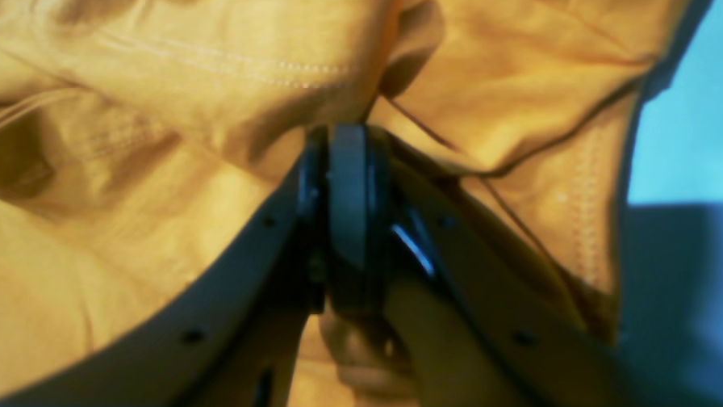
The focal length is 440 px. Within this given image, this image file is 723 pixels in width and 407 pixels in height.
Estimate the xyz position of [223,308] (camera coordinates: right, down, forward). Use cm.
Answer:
(-2.0, 1.5, 6.5)

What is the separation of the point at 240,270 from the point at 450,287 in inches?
1.34

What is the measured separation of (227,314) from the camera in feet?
0.208

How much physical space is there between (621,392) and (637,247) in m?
0.065

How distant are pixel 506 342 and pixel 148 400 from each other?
44 mm

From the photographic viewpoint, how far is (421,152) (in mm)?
116

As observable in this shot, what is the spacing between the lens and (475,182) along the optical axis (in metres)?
0.114

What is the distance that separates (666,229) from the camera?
0.347 feet

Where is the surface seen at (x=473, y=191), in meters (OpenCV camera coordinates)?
(0.028, -0.003, 0.114)

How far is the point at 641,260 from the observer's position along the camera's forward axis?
0.106m

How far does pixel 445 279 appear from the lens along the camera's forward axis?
0.246 feet

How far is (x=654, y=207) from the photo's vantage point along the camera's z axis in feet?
0.345

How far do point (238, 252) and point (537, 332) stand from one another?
4.8 cm

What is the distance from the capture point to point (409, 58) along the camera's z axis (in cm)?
12.0
